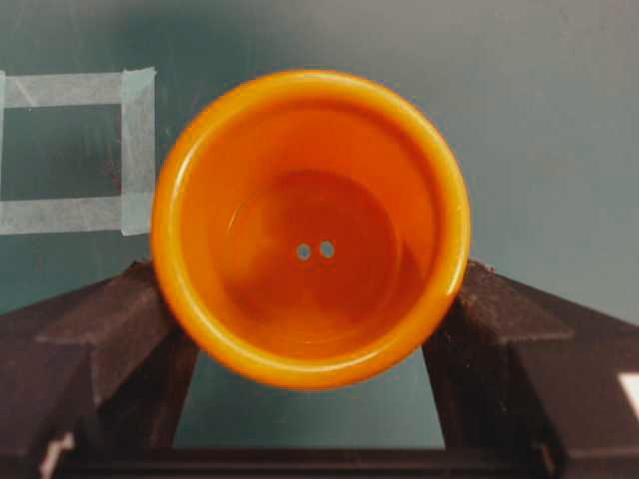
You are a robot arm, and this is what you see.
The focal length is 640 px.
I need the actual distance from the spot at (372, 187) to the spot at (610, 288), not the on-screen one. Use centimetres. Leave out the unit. 12.3
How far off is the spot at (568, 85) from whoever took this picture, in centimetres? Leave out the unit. 23.6
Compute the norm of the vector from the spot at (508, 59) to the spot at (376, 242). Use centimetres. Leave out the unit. 12.1
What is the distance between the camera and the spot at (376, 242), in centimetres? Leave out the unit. 15.4
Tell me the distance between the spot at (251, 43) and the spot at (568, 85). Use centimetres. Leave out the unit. 11.9
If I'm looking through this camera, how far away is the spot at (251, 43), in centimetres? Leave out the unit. 23.3
